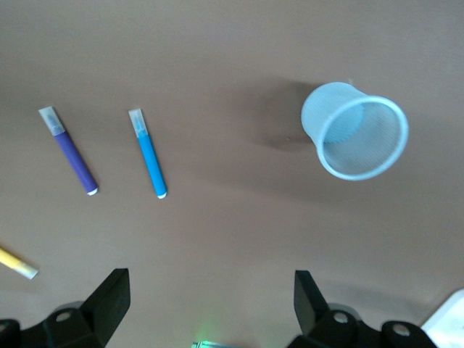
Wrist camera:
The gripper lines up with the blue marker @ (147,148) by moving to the left.
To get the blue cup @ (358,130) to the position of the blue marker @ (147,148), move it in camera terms 0.281 m left, 0.022 m down and 0.016 m forward.
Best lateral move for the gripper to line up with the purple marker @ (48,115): left.
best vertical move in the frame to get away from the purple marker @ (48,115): down
